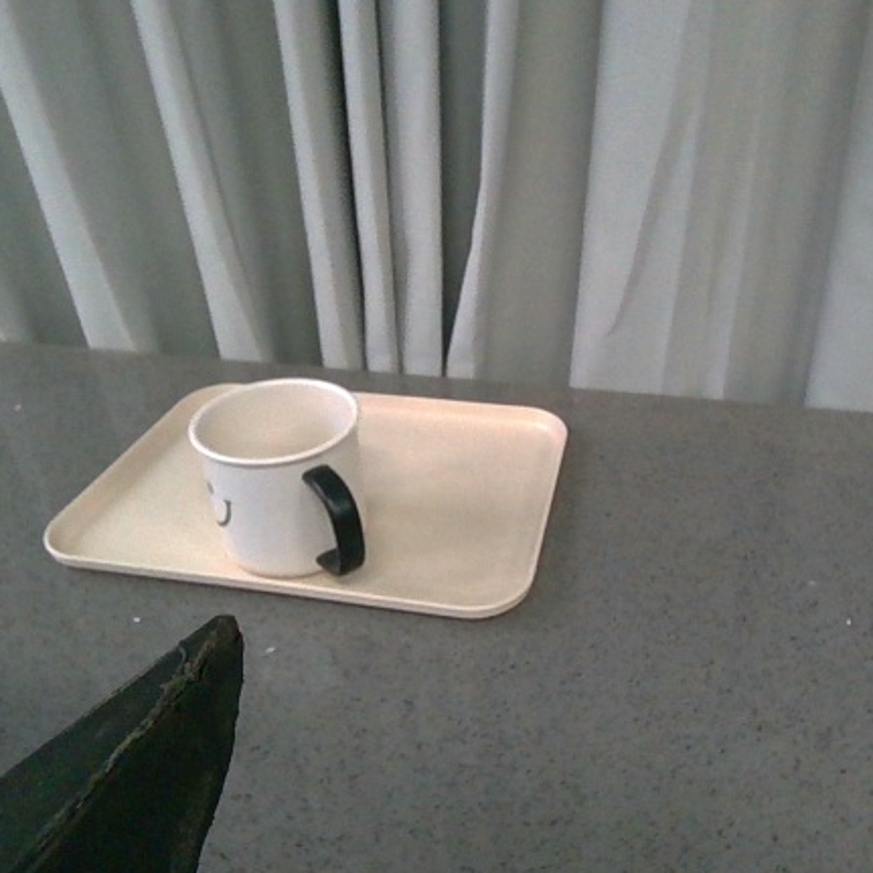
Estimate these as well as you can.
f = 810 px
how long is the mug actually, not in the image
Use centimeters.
11.9 cm
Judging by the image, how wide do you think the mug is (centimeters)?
8.3 cm
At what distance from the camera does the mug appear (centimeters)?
44.9 cm
